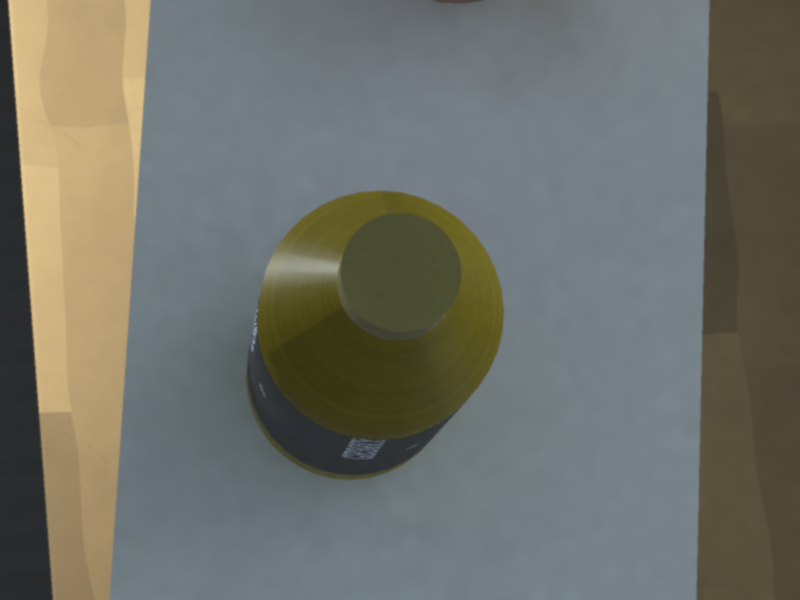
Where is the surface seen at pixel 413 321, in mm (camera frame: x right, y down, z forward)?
(3, 5, 565)

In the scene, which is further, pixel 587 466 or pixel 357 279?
pixel 587 466

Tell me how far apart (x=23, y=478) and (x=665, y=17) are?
1421 mm

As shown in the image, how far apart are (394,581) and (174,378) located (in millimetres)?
95

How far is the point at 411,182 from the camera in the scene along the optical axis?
754 mm

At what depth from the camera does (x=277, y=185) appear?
75.0 cm

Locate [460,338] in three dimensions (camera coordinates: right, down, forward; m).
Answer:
(0.016, 0.010, 0.600)

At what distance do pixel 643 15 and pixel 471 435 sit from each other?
154 mm

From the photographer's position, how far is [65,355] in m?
1.41

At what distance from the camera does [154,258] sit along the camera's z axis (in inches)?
29.20

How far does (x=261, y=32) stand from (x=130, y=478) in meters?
0.15

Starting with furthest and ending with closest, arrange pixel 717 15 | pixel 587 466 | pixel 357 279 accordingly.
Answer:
pixel 717 15, pixel 587 466, pixel 357 279

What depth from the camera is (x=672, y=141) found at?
2.510 ft

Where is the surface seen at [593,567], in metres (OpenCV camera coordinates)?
(0.062, 0.086, 0.737)

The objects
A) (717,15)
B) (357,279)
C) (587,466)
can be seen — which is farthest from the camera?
(717,15)

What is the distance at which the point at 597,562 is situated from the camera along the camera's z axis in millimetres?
738

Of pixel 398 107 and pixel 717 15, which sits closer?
pixel 398 107

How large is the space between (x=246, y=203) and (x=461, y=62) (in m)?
0.09

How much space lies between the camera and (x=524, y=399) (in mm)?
745

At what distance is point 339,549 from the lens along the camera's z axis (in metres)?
0.73

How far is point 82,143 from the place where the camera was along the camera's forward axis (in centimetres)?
143.6

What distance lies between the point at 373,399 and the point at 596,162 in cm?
18.8

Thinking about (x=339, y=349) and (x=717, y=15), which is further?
(x=717, y=15)
